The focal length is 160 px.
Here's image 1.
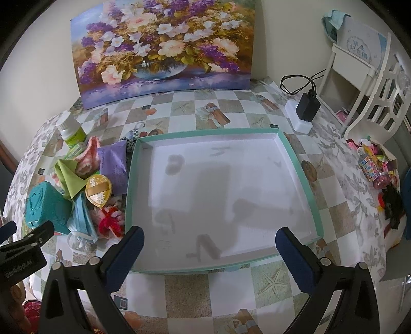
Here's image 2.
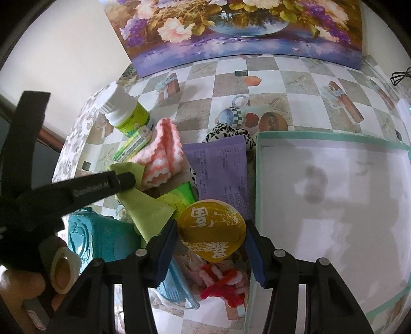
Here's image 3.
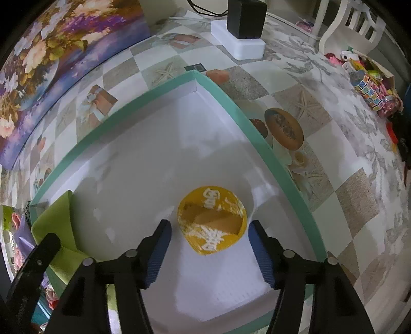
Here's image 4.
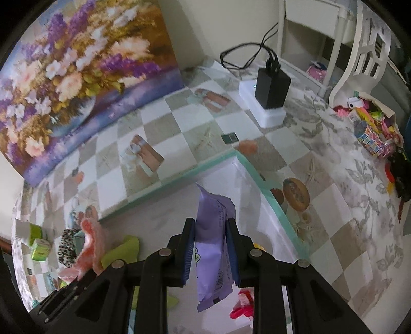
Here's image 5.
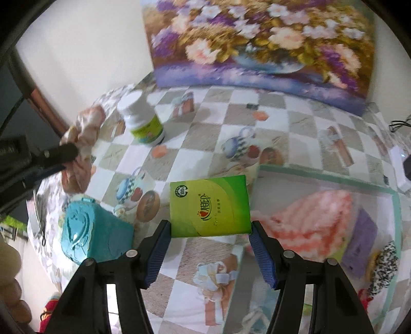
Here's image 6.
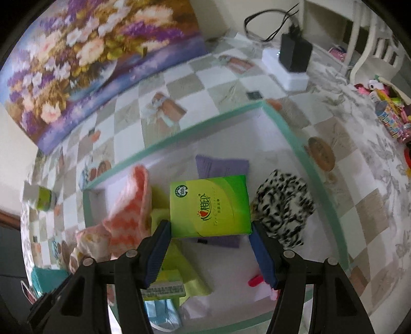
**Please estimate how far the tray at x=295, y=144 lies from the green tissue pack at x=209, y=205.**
Around 121 millimetres

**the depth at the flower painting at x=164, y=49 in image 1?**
Around 326 millimetres

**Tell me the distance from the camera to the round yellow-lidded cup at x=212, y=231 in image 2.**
Around 103 millimetres

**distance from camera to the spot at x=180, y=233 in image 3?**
Around 128 millimetres

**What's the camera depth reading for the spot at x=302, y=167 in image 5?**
Around 216 millimetres

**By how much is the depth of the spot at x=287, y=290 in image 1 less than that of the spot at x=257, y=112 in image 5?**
109 millimetres

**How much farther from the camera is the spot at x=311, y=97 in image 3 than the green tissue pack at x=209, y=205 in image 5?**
38 millimetres

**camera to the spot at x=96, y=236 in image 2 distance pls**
Around 125 millimetres

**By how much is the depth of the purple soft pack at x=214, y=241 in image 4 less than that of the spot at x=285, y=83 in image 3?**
45 millimetres

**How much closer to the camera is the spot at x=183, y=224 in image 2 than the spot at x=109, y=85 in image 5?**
406 millimetres

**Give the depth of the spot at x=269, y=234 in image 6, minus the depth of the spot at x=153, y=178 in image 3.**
-21 millimetres

